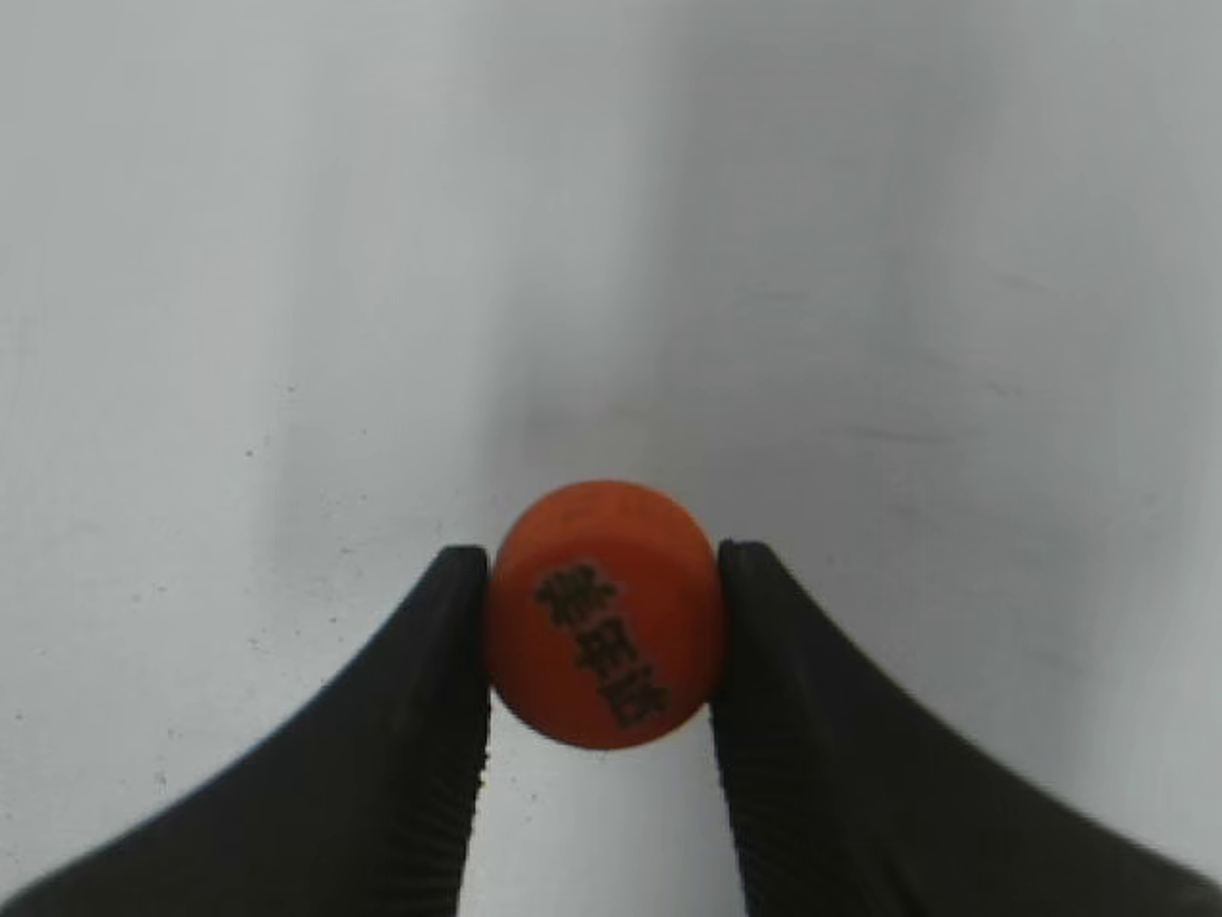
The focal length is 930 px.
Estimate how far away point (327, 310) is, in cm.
15.1
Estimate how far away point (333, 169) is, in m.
0.150
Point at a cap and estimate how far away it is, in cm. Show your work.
Pixel: (606, 612)
Endpoints: (605, 480), (605, 749)
Size in the image = 749 − 480 = 269 px
Actual size ≈ 3.3 cm
Distance from the camera = focal length × actual size ÷ size in the image = 930 × 3.3 ÷ 269 = 11.4 cm
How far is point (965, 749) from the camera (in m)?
0.076
